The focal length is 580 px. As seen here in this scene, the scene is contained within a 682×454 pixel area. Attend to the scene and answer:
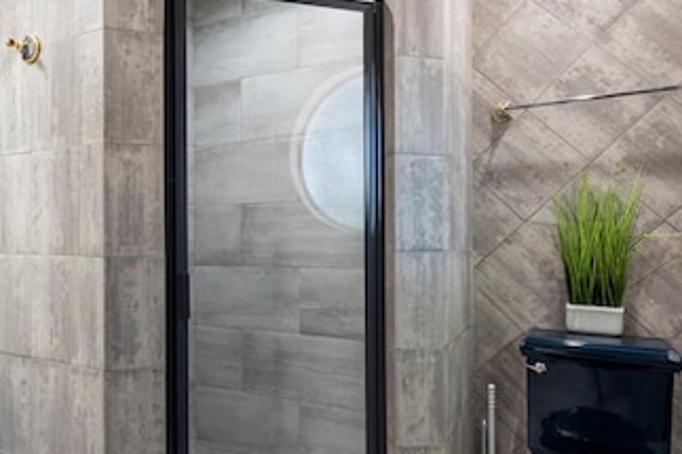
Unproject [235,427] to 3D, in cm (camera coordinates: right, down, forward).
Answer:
(-43, 80, 224)

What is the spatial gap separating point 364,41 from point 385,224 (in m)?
0.62

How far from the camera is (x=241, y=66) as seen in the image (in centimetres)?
212

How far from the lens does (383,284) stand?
2004 millimetres

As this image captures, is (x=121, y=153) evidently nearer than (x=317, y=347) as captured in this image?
Yes

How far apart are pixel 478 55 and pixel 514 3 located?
0.24 meters

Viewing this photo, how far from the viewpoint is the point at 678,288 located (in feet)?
7.75

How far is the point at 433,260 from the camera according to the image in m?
2.02

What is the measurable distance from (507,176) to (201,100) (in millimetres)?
1307

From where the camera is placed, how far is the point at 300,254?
2278 millimetres

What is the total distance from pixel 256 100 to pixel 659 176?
1.54m

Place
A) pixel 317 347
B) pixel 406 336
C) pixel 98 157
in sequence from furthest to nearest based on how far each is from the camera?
1. pixel 317 347
2. pixel 406 336
3. pixel 98 157

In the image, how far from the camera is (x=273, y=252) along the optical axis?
2264 mm

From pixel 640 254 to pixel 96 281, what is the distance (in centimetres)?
200

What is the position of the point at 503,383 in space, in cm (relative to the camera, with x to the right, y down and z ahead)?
(66, 66, 252)

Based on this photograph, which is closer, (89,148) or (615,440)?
(89,148)

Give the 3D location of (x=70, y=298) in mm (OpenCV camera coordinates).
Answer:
(-802, 212, 1606)

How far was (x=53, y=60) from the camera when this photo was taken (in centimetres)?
166

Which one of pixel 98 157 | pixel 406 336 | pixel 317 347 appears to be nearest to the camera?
pixel 98 157

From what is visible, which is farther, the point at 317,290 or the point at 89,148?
the point at 317,290

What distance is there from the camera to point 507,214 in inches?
100

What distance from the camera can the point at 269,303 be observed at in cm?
232

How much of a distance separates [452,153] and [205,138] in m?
0.87
